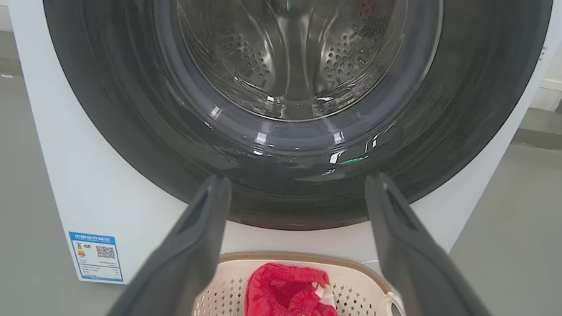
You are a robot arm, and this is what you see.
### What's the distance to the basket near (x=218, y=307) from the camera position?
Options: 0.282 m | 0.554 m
0.554 m

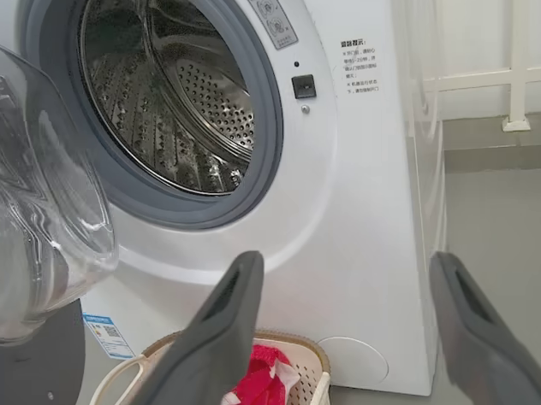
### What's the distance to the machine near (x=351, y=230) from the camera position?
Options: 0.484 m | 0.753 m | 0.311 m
0.484 m

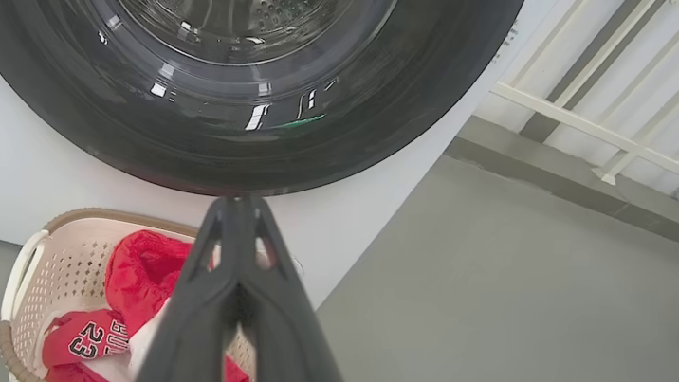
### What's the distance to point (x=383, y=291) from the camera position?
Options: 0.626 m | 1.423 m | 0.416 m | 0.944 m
0.944 m

